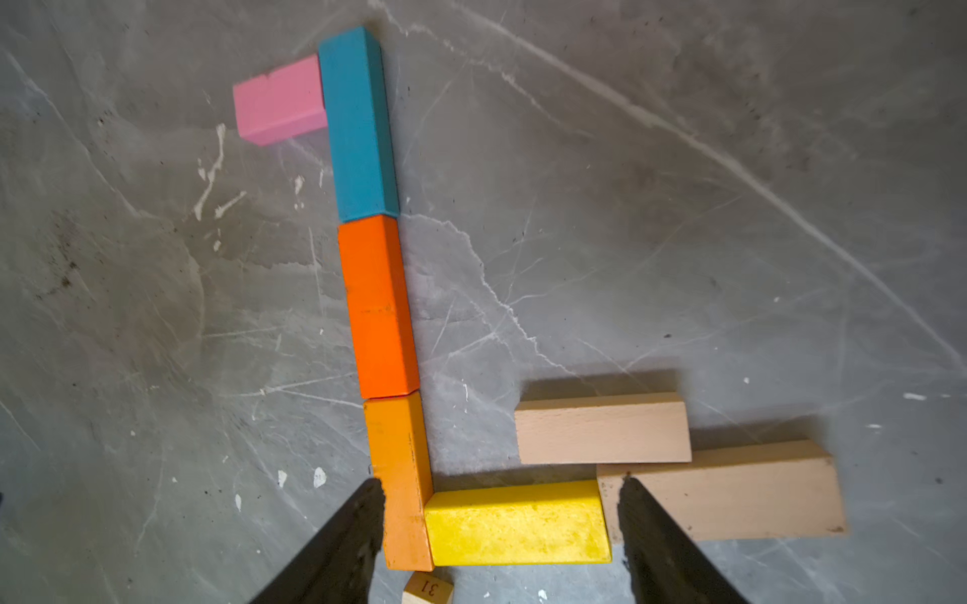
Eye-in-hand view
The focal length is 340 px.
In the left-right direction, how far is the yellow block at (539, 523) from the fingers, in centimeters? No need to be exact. right 2 cm
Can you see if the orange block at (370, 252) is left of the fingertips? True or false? true
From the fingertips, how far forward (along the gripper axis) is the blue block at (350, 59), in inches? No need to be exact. 6 in
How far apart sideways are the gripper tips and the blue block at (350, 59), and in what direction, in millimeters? left 78 mm
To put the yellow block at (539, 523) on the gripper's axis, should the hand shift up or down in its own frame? down
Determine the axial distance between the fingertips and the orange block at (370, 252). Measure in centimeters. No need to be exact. 11 cm
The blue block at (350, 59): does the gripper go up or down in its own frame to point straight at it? up
